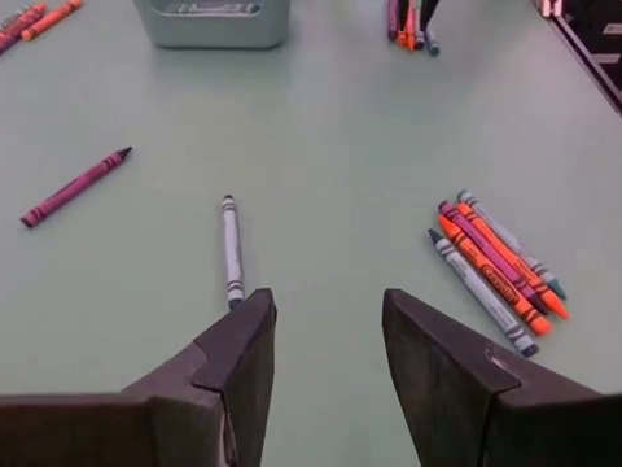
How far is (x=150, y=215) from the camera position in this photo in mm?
290

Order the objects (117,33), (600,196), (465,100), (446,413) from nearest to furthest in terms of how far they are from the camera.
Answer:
(446,413) → (600,196) → (465,100) → (117,33)

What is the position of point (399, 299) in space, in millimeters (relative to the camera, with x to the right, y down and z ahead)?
(21, 16, 100)

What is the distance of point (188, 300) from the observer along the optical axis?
0.252 meters

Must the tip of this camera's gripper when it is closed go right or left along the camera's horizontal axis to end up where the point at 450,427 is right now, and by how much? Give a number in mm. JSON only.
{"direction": "right", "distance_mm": 19}

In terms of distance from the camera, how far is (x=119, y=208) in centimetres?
29.3

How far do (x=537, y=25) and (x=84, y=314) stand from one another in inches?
20.87

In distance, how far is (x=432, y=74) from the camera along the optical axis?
0.408m

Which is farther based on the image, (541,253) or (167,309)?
(541,253)

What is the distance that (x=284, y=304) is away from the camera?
0.839ft

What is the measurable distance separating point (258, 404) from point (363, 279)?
0.194m

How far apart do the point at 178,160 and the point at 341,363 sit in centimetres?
19.9

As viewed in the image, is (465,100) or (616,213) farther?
(465,100)

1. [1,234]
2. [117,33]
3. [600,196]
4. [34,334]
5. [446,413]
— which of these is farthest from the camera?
[117,33]

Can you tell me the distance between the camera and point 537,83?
15.86 inches

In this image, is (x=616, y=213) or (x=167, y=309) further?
(x=616, y=213)

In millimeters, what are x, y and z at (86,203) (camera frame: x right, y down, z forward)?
(-163, -22, 295)

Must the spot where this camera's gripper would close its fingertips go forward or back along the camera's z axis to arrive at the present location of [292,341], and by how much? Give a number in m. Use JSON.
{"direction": "forward", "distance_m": 0.133}

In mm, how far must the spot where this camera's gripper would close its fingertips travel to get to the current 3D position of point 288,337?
142

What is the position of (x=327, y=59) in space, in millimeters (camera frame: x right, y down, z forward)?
(16, -174, 422)

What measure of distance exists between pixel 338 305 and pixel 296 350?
0.039m

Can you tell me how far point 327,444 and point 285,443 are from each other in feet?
0.069

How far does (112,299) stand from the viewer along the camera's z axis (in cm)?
24.9

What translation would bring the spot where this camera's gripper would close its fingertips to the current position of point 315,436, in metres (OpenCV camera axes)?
(-0.002, 0.084, 0.104)

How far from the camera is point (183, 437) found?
0.142 feet

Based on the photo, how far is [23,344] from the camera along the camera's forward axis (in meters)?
0.228

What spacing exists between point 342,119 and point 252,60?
0.126 metres
